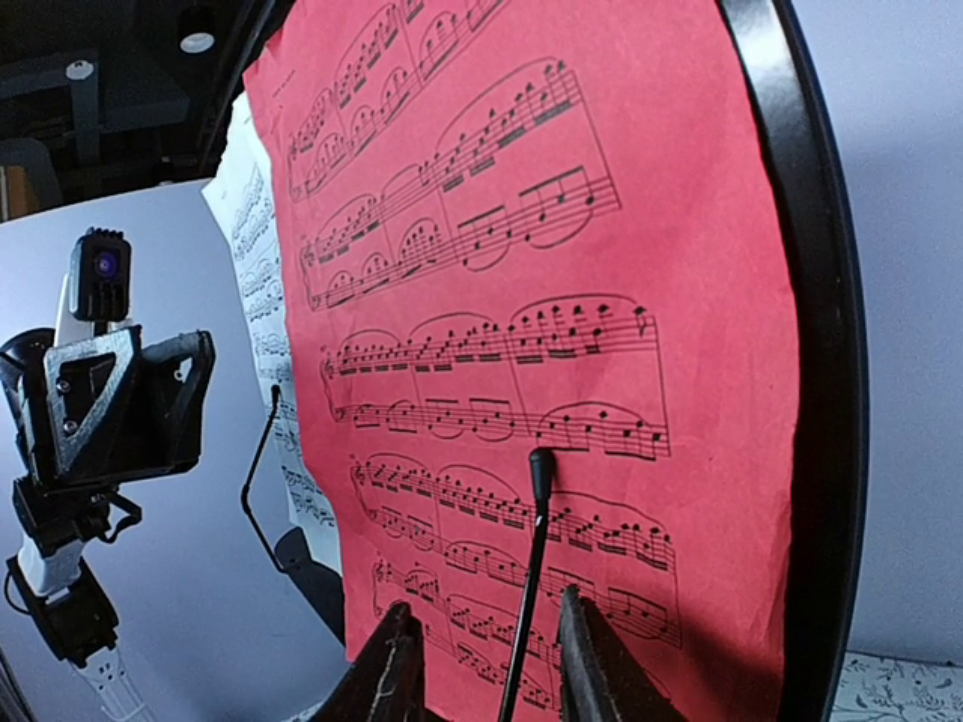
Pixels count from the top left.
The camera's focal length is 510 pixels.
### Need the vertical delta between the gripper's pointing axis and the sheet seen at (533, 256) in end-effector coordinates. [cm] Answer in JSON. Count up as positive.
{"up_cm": 6.1}

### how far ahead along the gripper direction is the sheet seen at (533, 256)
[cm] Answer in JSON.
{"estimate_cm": 4.5}

